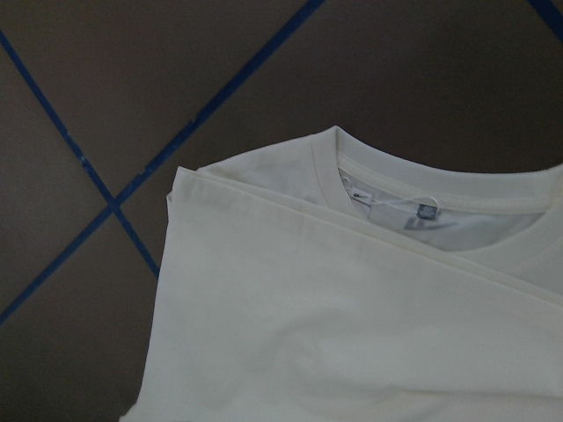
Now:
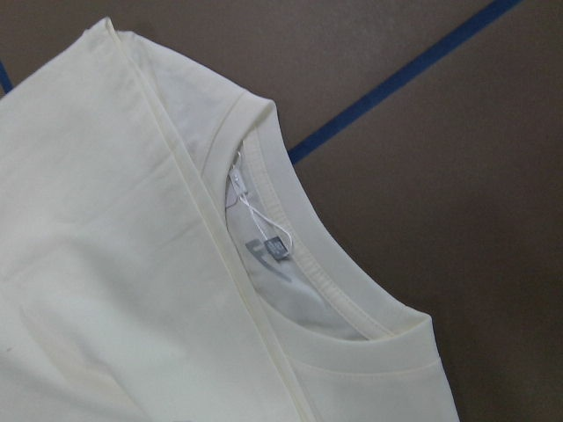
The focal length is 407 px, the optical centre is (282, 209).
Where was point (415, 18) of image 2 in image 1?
out of view
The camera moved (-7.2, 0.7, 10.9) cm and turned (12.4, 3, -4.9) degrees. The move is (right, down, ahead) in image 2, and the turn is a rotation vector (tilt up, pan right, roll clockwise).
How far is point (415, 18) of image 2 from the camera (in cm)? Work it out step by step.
In image 1: out of view, so can't triangulate
Depth ≈ 25.0 cm
